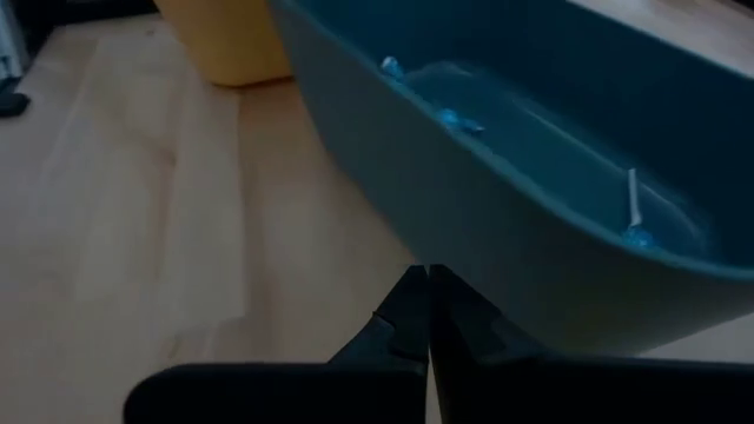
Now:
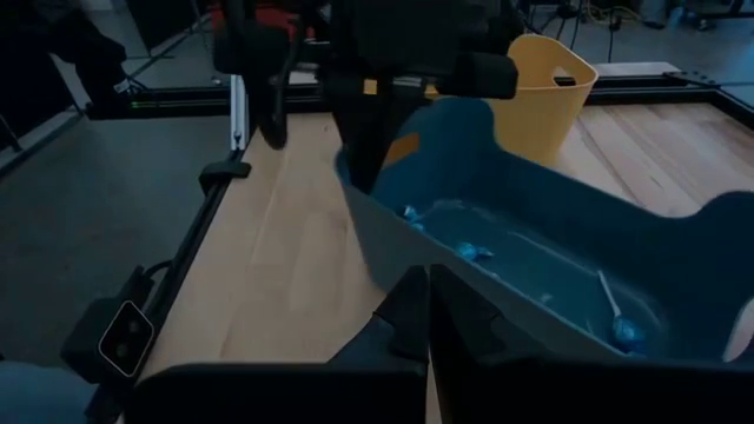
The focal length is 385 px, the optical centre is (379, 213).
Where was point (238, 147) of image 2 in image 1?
[10, 75]
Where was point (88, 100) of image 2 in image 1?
out of view
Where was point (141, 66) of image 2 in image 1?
out of view
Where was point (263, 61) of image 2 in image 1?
moved
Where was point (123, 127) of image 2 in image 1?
out of view
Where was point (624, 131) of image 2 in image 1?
out of view
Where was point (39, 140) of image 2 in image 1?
out of view
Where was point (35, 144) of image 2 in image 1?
out of view
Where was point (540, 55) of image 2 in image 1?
out of view
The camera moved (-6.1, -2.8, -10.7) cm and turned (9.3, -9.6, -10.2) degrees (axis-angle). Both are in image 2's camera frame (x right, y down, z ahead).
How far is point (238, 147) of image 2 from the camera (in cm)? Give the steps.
Match in image 1: (10, 75)
Lens distortion: small
With the camera's turn undone = (10, 75) rotated by (-9.3, 9.6, 10.2) degrees = (150, 107)
Disparity in x = 150 - 238 = -88 px
Pixels from centre = 150 - 379 = -229 px
Depth = (focal length * move right - pixels from centre * move ahead) / disparity = (385 * (-6.1) - (-229) * (-10.7)) / (-88) = (-2348.5 - 2450.3) / (-88) = -4798.8 / (-88) = 54.5 cm
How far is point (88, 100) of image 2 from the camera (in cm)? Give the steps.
Match in image 1: out of view, so can't triangulate
Estimated depth ~ 60.2 cm
